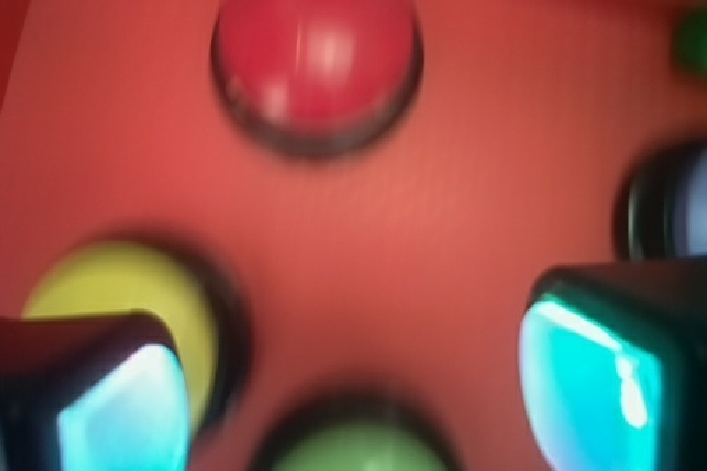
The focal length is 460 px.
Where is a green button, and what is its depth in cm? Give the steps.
Location: (354, 461)
Edge pixels: (279, 461), (441, 461)
Size in pixels = 441 - 279 = 162 px
Actual size ≈ 5.4 cm
Distance from the camera = focal length · actual size / size in pixels = 460 · 5.4 / 162 = 15.3 cm
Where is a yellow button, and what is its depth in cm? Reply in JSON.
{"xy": [119, 276], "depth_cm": 14.9}
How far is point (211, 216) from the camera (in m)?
0.19
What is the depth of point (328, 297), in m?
0.19
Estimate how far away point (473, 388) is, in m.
0.18
